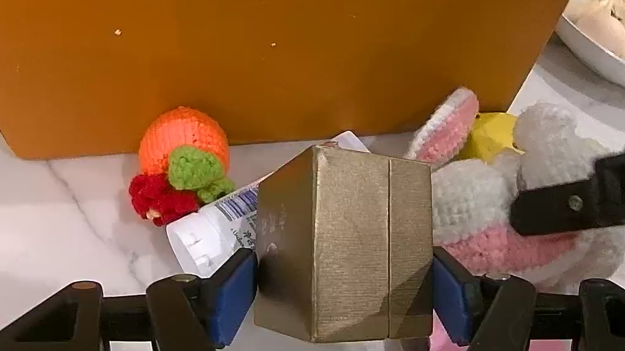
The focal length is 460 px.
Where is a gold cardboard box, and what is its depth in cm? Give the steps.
Location: (345, 220)
Endpoints: (343, 149), (343, 341)
Apparent size = 341 - 149 = 192 px
Actual size ≈ 5.3 cm
Depth = focal length × actual size / apparent size = 460 × 5.3 / 192 = 12.7 cm
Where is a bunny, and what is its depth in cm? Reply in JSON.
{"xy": [474, 192], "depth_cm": 17.6}
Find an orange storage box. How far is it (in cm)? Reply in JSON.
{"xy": [307, 32], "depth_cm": 18.9}
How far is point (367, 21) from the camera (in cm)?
19.1
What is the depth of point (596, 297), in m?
0.083
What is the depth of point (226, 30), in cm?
17.8
